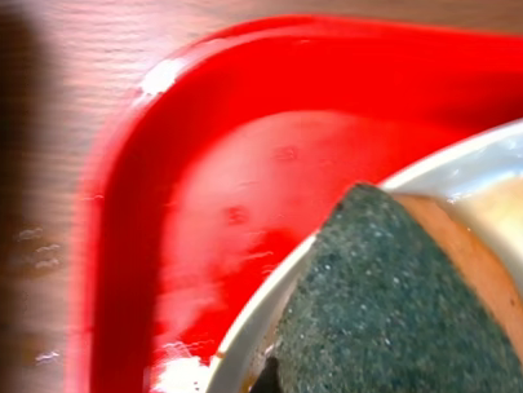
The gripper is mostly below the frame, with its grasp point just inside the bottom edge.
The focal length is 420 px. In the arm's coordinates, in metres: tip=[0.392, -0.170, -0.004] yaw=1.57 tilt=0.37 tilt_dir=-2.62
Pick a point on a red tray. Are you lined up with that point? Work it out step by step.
Red tray: pixel (301, 104)
Spot straight below the gripper: (318, 351)
Gap right in the image ≈ -0.004 m
Gap up in the image ≈ 0.061 m
Image right, in the arm's axes = (cos(yaw), sin(yaw)) = (cos(1.57), sin(1.57)) = (0.001, 1.000)
Image up, in the arm's axes = (-sin(yaw), cos(yaw)) = (-1.000, 0.001)
Move = gap right × image right + gap up × image up = -0.004 × (0.001, 1.000) + 0.061 × (-1.000, 0.001) = (-0.061, -0.004) m
Target = tip + move = (0.392, -0.170) + (-0.061, -0.004) = (0.331, -0.174) m
Length of the move = √((-0.061)² + (-0.004)²) = 0.061 m
Lined up (within 0.02 m)? 0.061 ≥ 0.02, so no
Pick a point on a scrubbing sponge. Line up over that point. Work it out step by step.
Scrubbing sponge: pixel (393, 336)
Spot straight below the gripper: (318, 351)
Gap right in the image ≈ 0.018 m
Gap up in the image ≈ 0.016 m
Image right, in the arm's axes = (cos(yaw), sin(yaw)) = (cos(1.57), sin(1.57)) = (0.001, 1.000)
Image up, in the arm's axes = (-sin(yaw), cos(yaw)) = (-1.000, 0.001)
Move = gap right × image right + gap up × image up = 0.018 × (0.001, 1.000) + 0.016 × (-1.000, 0.001) = (-0.016, 0.018) m
Target = tip + move = (0.392, -0.170) + (-0.016, 0.018) = (0.376, -0.152) m
Length of the move = √((-0.016)² + 0.018²) = 0.024 m
Already lined up (within 0.02 m)? 0.024 ≥ 0.02, so no
